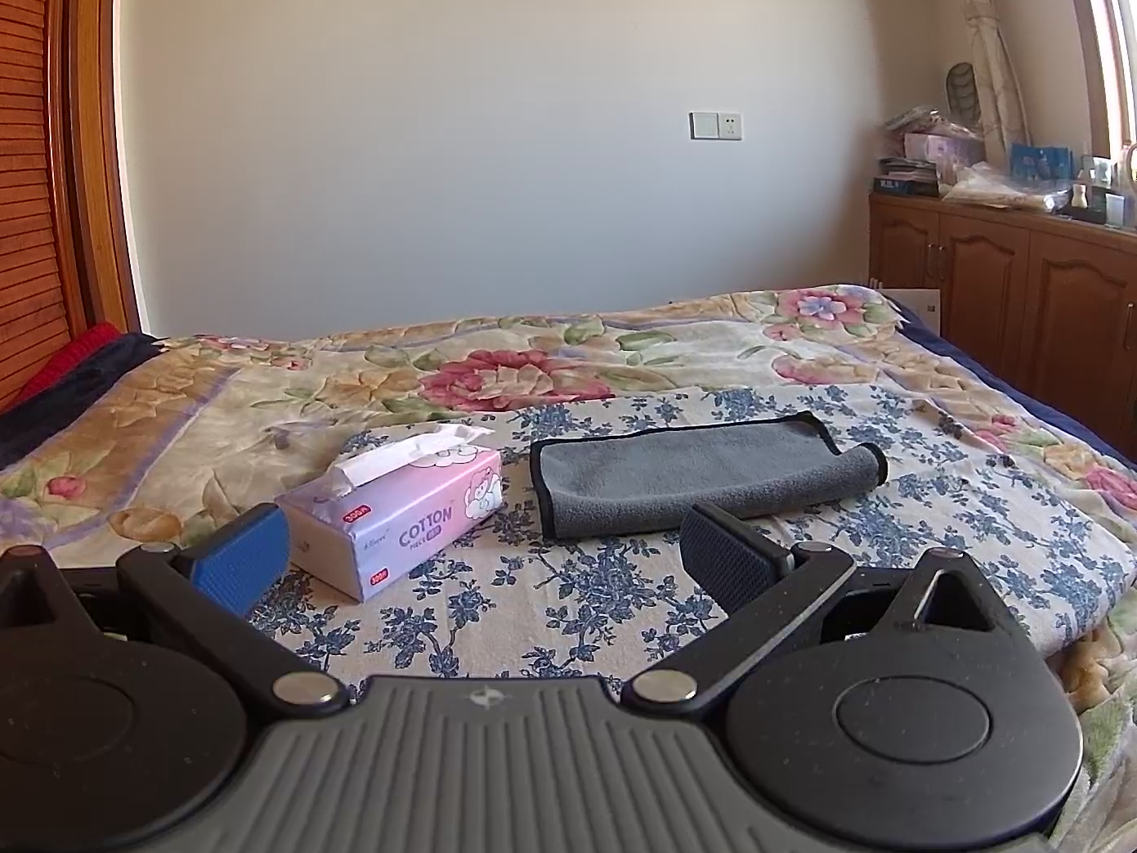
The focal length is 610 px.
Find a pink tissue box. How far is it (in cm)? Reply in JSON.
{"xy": [394, 518], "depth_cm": 35.7}
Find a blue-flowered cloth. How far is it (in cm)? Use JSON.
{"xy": [566, 603], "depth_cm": 33.4}
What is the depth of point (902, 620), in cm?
6.6
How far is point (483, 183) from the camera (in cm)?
161.4
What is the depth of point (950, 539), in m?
0.32
